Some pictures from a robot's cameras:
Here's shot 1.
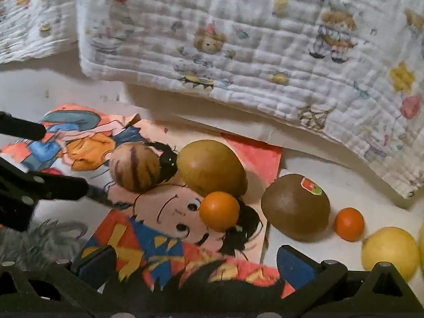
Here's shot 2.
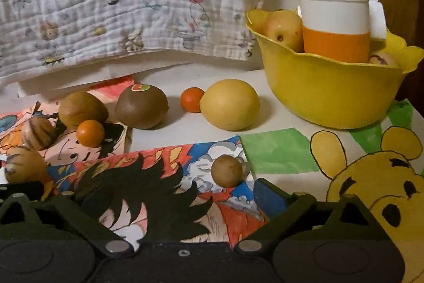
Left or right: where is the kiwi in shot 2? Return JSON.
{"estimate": "left"}
